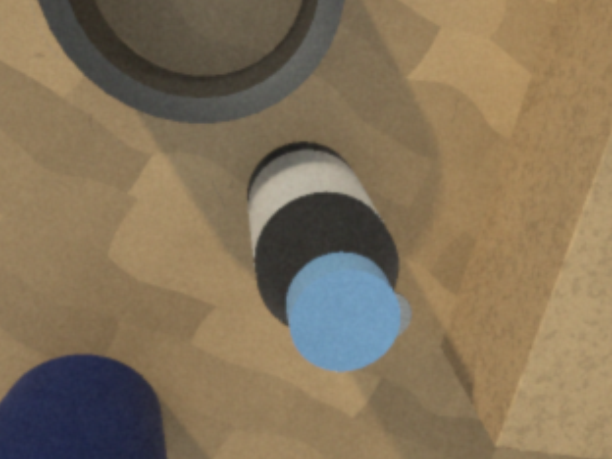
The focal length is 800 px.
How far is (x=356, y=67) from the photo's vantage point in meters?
0.31

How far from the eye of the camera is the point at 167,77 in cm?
29.1

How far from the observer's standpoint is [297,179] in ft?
0.89

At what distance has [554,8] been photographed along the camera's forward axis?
0.31 m

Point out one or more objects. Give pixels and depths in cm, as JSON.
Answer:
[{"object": "bottle", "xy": [322, 255], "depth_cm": 22.3}]

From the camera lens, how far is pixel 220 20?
0.992ft

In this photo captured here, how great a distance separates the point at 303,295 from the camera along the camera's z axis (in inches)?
8.35
